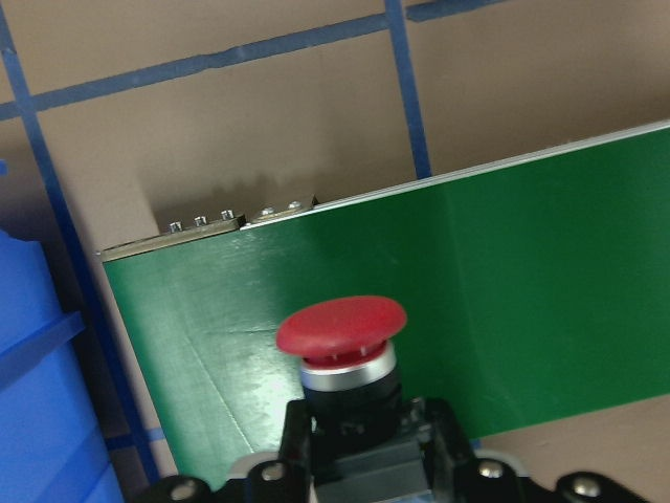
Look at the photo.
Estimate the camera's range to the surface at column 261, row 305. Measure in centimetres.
26.6 cm

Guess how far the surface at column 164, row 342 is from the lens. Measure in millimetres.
270 mm

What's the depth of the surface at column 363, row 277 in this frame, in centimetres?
26.4 cm

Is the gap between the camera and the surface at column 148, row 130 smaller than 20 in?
Yes

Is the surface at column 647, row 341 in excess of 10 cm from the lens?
Yes

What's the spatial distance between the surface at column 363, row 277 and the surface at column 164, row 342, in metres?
0.116 m

